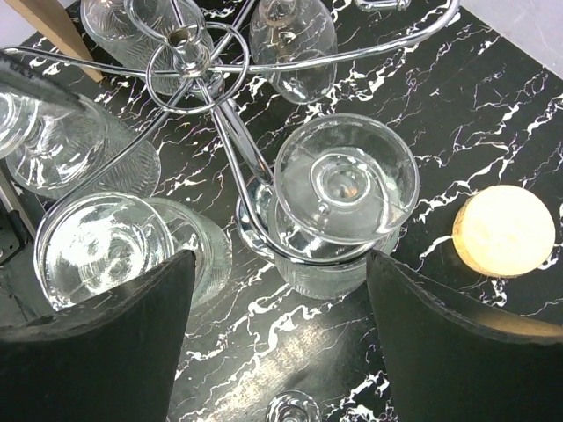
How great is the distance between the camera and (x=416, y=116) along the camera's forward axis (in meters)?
0.491

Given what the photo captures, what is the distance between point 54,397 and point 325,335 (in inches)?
16.16

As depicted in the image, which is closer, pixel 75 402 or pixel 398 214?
pixel 75 402

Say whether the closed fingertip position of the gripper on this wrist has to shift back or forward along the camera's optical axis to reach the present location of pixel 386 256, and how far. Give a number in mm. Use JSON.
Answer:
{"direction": "back", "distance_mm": 18}

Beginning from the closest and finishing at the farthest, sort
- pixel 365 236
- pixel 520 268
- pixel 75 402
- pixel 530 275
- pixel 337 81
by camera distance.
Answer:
pixel 75 402 < pixel 365 236 < pixel 520 268 < pixel 530 275 < pixel 337 81

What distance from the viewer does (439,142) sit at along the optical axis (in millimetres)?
476

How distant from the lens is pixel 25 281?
524 mm

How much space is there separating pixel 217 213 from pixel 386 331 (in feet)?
1.342

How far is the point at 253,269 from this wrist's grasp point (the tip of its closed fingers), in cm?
33.4

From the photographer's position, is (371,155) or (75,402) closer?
(75,402)

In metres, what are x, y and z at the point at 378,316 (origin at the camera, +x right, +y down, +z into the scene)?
(0.035, 0.038, 0.129)

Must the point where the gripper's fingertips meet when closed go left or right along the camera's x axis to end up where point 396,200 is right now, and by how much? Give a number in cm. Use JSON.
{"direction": "right", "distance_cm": 4.6}

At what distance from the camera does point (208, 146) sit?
532mm

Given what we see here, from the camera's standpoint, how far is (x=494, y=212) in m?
0.406

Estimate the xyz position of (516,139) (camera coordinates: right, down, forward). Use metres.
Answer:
(0.313, -0.102, 0.460)

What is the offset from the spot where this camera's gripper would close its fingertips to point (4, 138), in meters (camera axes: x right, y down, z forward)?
(-0.133, -0.056, 0.015)

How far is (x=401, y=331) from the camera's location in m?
0.105

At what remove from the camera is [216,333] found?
46.4 centimetres

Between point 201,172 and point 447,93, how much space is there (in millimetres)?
377

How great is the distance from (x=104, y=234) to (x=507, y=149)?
49.9 centimetres

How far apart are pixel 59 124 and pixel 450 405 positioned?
0.221 m

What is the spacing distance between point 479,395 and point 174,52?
0.583 feet

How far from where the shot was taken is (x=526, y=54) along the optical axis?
486mm

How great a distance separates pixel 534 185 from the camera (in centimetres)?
44.3

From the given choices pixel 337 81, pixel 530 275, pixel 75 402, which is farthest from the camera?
pixel 337 81

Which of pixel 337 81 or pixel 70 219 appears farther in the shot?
pixel 337 81

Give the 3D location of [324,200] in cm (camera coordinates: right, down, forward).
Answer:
(1.5, -0.5, 13.5)
